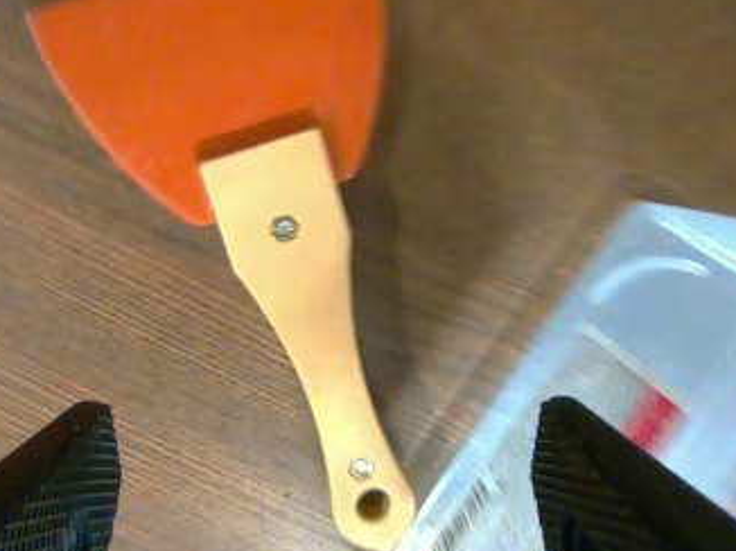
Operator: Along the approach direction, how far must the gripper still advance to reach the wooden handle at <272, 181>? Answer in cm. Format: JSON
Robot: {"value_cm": 10.7}
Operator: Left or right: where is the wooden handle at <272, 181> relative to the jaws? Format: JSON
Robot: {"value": "left"}
